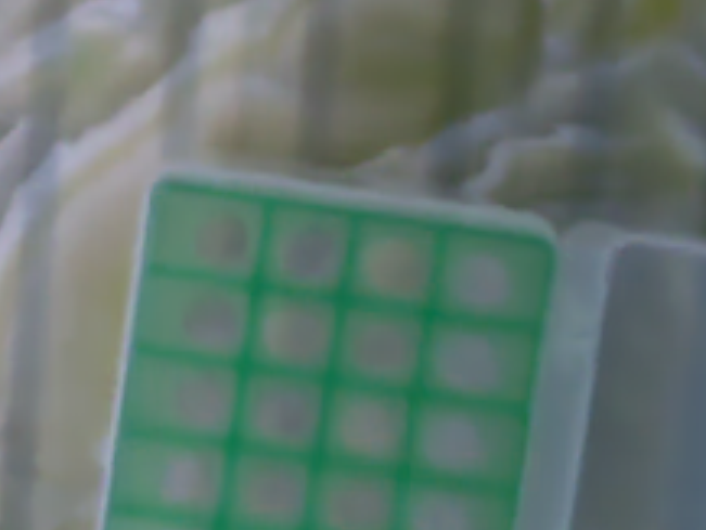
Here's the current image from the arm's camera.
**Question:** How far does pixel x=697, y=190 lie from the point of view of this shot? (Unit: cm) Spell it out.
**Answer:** forty-four centimetres

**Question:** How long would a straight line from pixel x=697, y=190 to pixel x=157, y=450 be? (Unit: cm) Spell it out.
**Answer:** twenty centimetres

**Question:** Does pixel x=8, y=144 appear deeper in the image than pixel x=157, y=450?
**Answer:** yep

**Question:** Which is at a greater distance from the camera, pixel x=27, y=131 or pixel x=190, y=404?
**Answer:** pixel x=27, y=131

